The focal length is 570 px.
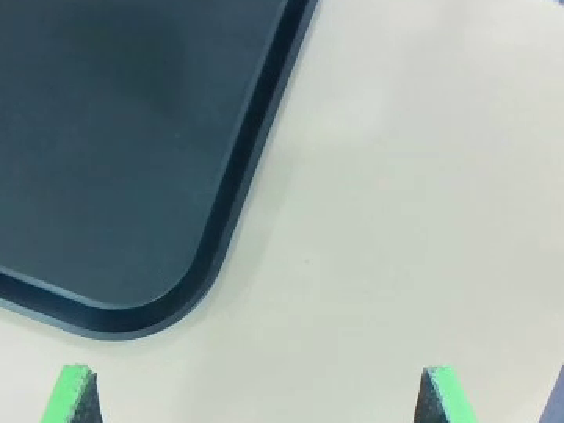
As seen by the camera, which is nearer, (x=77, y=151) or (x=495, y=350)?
(x=77, y=151)

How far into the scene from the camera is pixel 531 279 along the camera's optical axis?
0.334m

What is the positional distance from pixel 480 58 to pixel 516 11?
45 mm

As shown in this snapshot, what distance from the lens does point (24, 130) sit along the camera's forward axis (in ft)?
0.912

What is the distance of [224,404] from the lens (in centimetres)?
30.6

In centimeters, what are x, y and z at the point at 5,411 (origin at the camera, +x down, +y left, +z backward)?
(11.4, 15.9, -28.5)

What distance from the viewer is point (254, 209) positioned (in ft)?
0.997

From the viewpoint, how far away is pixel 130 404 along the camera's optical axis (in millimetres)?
297

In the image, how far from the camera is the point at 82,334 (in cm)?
27.8

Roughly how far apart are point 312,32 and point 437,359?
0.671 ft

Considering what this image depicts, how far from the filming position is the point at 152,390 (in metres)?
0.299

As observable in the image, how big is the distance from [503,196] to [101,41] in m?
0.248

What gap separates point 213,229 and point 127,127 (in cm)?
7.0

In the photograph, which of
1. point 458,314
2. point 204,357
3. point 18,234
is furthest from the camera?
point 458,314

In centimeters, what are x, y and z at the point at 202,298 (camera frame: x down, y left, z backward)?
(4.7, 4.3, -30.2)

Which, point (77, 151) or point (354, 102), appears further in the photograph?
point (354, 102)

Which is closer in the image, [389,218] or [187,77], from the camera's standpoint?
[187,77]

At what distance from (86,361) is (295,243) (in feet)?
0.435

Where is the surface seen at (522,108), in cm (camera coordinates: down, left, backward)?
(-6.5, -15.0, -32.8)

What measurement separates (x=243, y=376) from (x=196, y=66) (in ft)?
0.562

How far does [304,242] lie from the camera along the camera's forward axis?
1.014 feet

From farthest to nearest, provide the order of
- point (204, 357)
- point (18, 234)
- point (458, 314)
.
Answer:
point (458, 314)
point (204, 357)
point (18, 234)

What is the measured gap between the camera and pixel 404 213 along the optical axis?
31.7 centimetres
